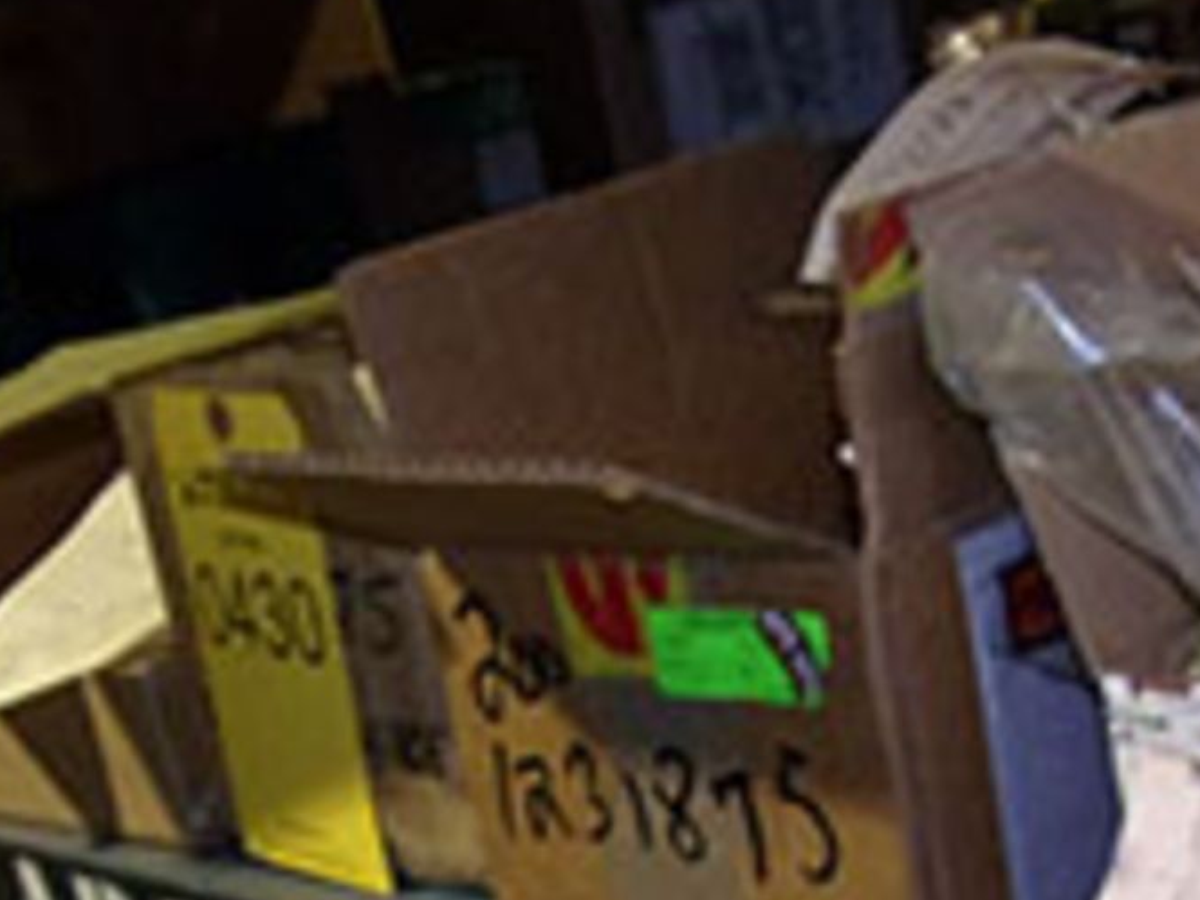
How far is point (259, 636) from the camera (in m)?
0.849
